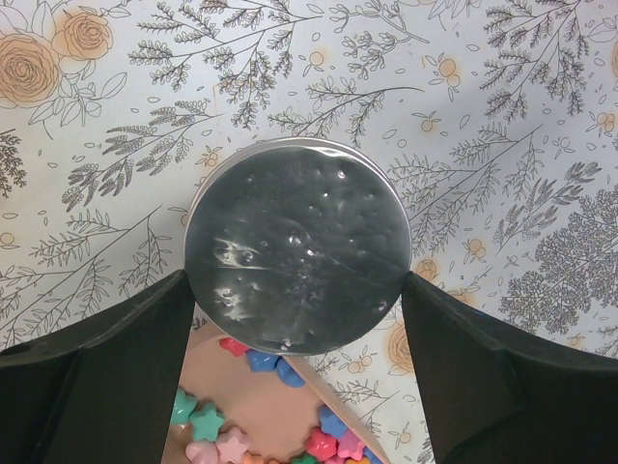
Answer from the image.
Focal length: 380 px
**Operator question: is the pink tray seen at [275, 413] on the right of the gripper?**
No.

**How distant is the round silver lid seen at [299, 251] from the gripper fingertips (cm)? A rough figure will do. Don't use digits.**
Two centimetres.

